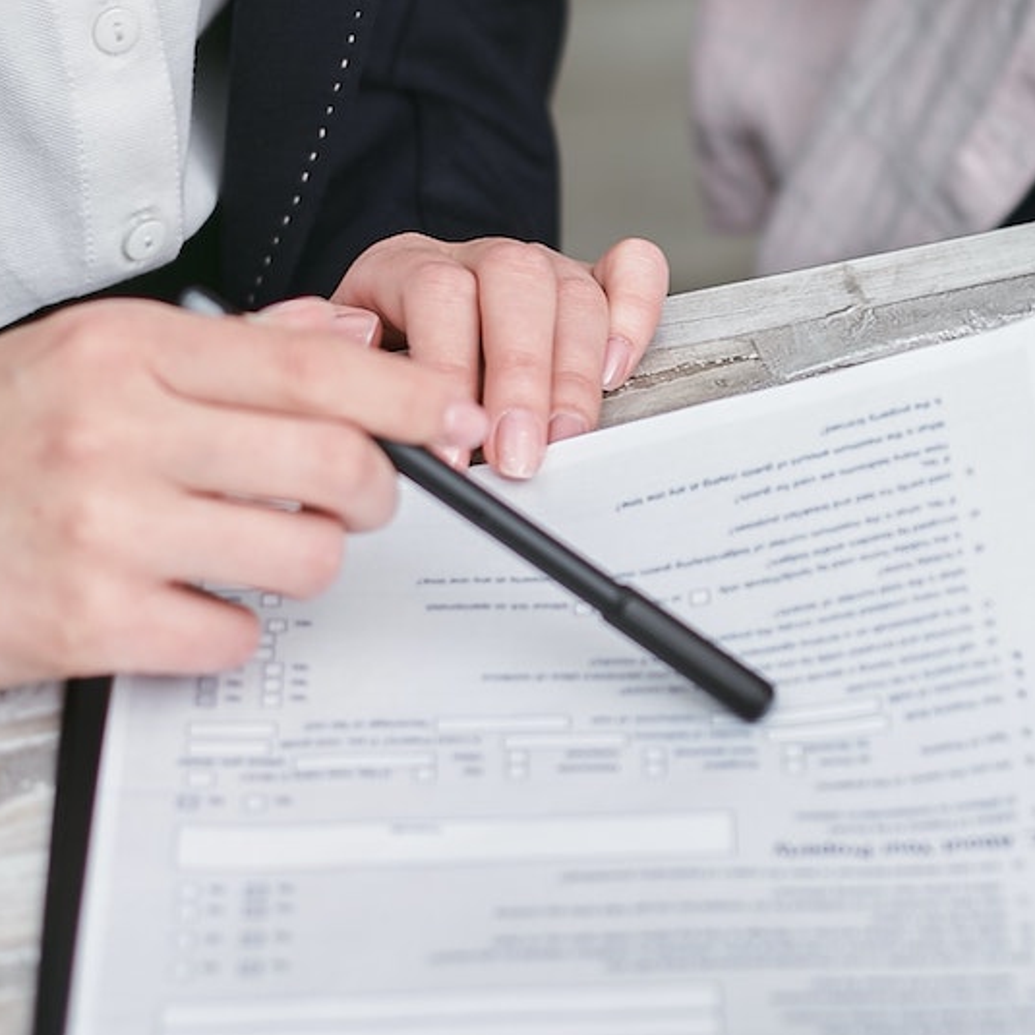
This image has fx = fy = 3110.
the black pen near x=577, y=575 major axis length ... 145 mm
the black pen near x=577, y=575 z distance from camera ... 642 mm
